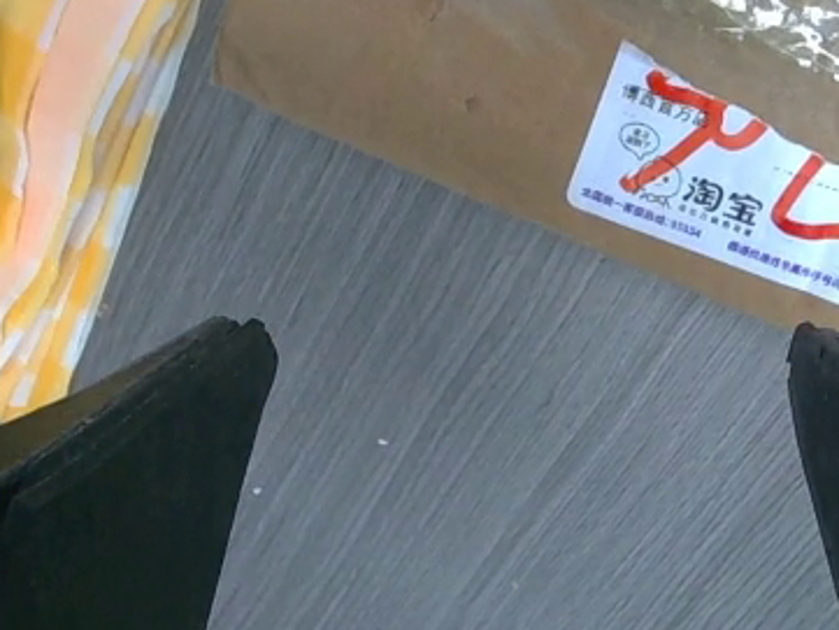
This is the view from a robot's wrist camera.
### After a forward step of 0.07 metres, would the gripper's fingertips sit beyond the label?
yes

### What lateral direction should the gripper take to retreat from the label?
left

